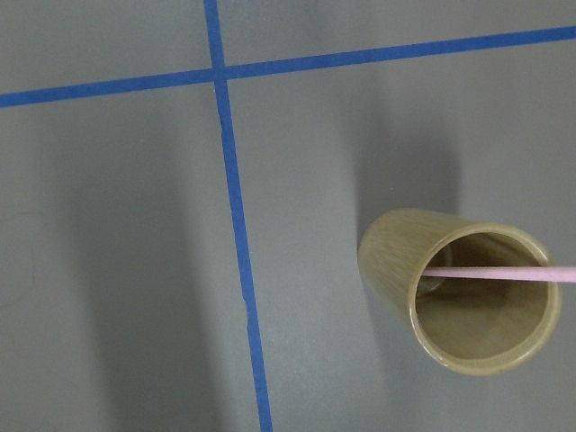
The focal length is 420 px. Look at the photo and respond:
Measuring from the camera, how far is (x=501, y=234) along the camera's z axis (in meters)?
0.222

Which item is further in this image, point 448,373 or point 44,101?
point 448,373

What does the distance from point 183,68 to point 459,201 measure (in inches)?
9.74

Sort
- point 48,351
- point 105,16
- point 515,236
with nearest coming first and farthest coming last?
point 515,236 < point 105,16 < point 48,351

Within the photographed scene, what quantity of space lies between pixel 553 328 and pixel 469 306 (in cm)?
6.5

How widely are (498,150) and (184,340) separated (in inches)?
11.95

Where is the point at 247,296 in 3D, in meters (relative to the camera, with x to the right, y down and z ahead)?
(-0.034, 0.068, 0.346)

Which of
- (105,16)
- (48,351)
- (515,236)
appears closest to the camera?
(515,236)

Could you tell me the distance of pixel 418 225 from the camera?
262 mm

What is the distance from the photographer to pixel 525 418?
364 mm

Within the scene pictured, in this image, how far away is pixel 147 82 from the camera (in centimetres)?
32.6

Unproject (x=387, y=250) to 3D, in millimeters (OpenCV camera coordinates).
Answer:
(64, 23, 269)

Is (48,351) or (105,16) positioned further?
(48,351)

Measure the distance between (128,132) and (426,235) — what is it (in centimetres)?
23.8

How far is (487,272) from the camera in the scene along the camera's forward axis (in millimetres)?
242

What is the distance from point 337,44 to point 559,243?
0.248m

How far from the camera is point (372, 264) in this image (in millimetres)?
294

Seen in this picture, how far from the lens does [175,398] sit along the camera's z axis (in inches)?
13.84

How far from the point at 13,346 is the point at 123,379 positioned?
0.094m

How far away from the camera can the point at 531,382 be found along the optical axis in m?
0.361

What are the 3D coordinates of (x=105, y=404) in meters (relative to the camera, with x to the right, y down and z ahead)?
(-0.155, 0.160, 0.350)

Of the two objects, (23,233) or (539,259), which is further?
(23,233)

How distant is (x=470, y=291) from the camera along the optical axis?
0.968 feet
